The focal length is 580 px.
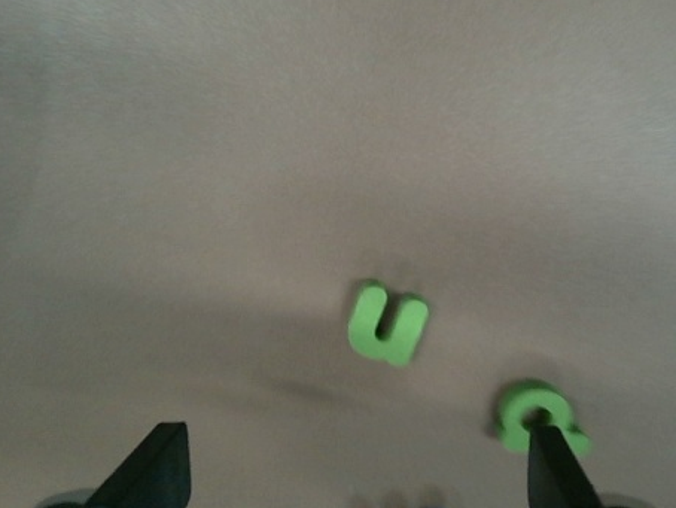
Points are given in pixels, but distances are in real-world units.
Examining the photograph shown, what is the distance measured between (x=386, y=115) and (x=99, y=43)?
0.295 ft

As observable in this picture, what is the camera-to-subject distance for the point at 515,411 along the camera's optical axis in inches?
7.79

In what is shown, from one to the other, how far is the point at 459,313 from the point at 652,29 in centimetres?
11.3

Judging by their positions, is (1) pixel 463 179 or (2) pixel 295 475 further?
(2) pixel 295 475

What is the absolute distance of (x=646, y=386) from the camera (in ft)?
0.667

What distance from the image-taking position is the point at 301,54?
179 mm

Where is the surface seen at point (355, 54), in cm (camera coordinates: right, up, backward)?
(0.5, 6.2, -17.9)

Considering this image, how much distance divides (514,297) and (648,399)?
2.64 inches

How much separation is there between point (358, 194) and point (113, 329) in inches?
3.68

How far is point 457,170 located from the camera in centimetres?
18.6

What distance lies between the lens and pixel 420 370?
20.3 cm

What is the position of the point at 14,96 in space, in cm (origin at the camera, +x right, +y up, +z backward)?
(-9.8, 4.8, -18.4)

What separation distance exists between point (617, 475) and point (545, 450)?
0.105m

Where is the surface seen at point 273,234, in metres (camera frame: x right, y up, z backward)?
(-0.021, 0.006, -0.193)

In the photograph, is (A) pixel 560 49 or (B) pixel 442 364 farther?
(B) pixel 442 364

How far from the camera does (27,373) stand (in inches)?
8.08

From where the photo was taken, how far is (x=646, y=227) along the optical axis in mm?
189

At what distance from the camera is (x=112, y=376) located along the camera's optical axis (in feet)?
0.672

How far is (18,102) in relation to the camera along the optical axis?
7.27 inches

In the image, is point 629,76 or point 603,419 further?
point 603,419
